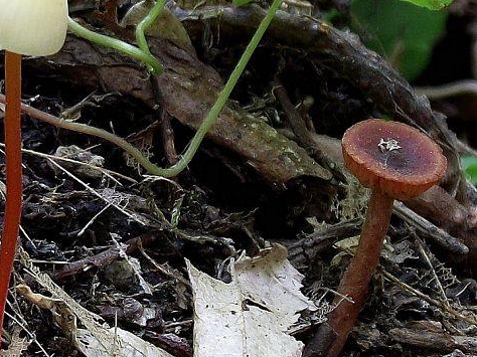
Given the brown mushroom seen at <387, 183> and the conical white mushroom cap seen at <18, 6>, return the one closer to the camera. the conical white mushroom cap
Measure longest side of the brown mushroom cap seen at <392, 158>. 2.1 cm
